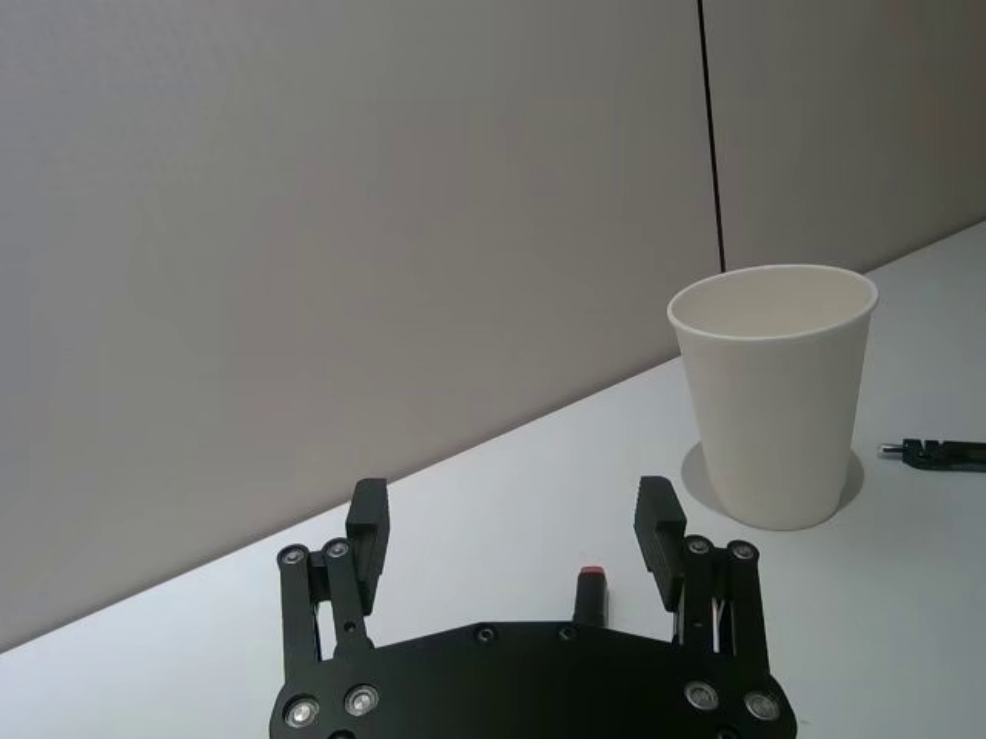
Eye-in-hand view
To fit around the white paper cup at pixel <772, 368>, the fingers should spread 2.9in.
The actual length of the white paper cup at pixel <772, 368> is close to 5.2in.
